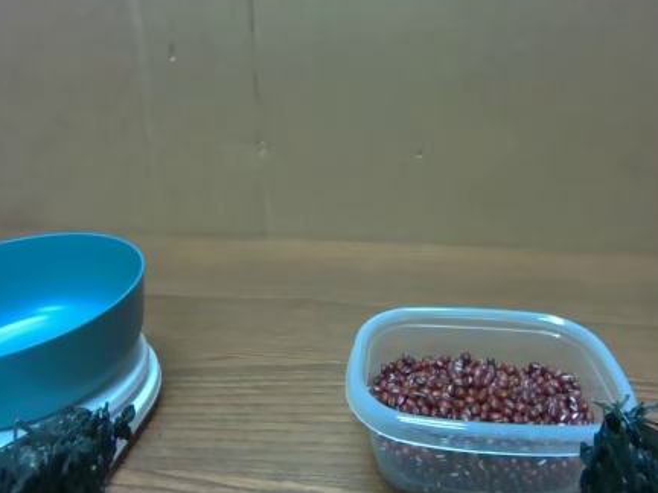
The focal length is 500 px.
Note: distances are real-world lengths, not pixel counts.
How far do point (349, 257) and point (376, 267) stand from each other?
1.65 inches

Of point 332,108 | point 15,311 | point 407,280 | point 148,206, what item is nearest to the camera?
point 15,311

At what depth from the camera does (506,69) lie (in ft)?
1.743

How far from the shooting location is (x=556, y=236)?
0.595 meters

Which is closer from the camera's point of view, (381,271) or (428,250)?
(381,271)

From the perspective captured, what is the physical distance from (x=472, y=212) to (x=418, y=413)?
0.366 meters

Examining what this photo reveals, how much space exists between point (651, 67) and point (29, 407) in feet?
2.047

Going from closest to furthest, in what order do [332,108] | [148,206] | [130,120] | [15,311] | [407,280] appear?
[15,311] < [407,280] < [332,108] < [130,120] < [148,206]

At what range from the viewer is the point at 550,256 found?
580 mm

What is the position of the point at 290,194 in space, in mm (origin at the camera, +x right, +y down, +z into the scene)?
(-48, -66, 629)

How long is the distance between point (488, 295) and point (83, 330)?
1.222ft

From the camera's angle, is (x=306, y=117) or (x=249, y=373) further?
(x=306, y=117)

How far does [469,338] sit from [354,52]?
35.8 cm

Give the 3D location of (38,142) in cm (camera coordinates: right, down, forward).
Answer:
(-37.2, -13.4, 65.6)

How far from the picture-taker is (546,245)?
603 mm

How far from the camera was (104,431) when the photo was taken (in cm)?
9.4

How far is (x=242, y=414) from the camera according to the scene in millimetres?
360

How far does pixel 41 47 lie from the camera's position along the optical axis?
0.605m

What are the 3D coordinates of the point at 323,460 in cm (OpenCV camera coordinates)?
(-0.3, 13.9, 31.9)

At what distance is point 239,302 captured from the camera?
507mm

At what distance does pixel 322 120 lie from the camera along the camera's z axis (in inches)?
23.12

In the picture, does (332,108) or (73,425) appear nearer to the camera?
(73,425)

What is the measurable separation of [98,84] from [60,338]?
0.435 meters
